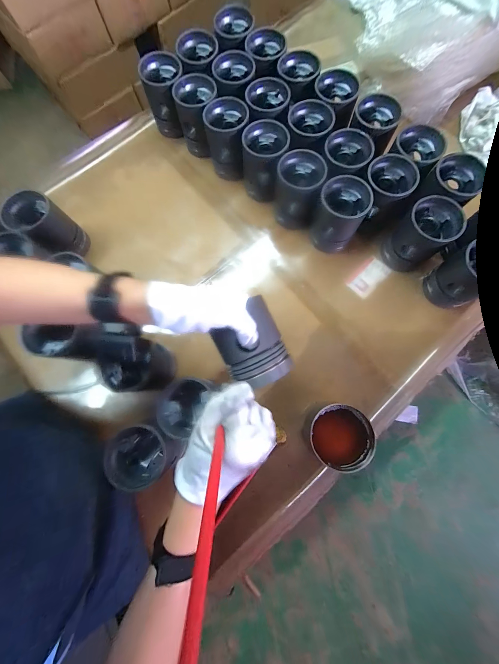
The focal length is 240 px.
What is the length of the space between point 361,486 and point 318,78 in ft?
5.147

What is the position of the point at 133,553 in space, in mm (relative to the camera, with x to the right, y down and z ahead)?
(-179, 341, 362)

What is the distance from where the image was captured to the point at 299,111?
1.600 ft

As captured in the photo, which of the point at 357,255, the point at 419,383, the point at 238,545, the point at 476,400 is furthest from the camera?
the point at 476,400

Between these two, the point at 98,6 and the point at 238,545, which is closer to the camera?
the point at 238,545

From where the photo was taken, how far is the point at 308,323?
485mm

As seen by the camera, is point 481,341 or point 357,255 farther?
point 481,341

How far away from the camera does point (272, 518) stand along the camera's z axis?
0.406 m

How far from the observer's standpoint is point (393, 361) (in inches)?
18.24

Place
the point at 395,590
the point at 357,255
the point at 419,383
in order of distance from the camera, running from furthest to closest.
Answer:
the point at 395,590, the point at 357,255, the point at 419,383

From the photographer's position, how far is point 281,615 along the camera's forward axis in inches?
47.08

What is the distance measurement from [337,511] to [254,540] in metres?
1.045

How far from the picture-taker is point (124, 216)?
554mm

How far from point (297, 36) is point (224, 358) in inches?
38.25

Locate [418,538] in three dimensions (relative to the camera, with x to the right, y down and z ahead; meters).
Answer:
(0.896, 1.096, 1.230)

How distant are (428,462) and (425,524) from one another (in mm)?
355

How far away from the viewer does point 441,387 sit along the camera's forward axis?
4.165 ft

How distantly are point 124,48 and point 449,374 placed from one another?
241.9cm

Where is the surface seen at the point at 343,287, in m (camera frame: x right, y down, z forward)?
(0.198, -0.094, 0.494)

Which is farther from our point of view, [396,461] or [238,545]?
[396,461]

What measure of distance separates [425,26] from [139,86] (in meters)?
1.606

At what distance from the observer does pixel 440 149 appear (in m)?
0.452

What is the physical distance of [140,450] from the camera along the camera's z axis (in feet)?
1.301
